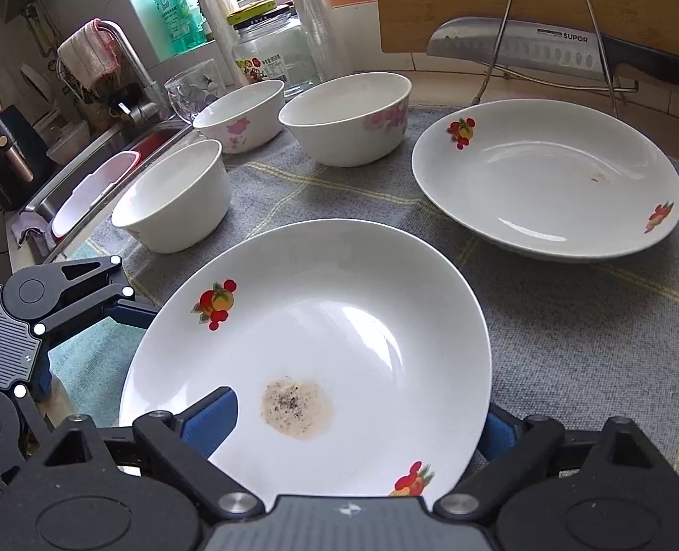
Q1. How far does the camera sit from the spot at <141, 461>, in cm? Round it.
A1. ~7 centimeters.

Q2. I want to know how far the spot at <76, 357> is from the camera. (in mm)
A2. ~248 millimeters.

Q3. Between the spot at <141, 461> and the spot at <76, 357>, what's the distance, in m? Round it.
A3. ~0.24 meters.

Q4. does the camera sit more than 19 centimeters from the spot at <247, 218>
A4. Yep.

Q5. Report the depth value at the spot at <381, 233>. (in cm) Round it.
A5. ~19 centimeters.

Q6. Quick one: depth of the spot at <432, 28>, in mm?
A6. ~315 millimeters.

